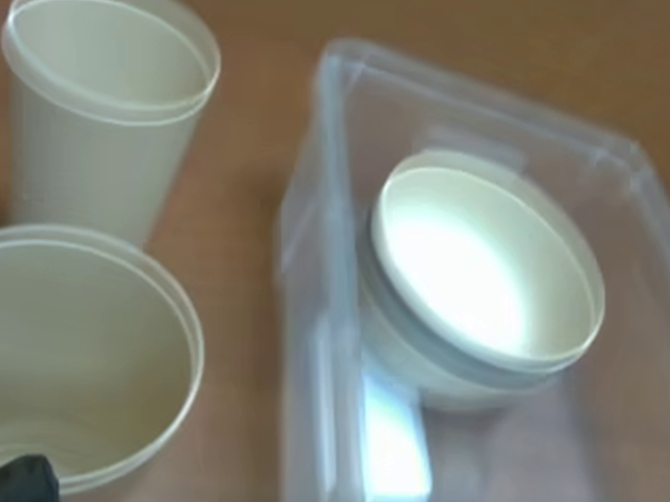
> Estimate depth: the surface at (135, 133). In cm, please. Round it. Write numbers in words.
thirty-one centimetres
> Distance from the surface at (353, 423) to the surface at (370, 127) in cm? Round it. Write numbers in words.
twenty-seven centimetres
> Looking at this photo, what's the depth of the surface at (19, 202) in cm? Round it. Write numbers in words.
thirty-six centimetres
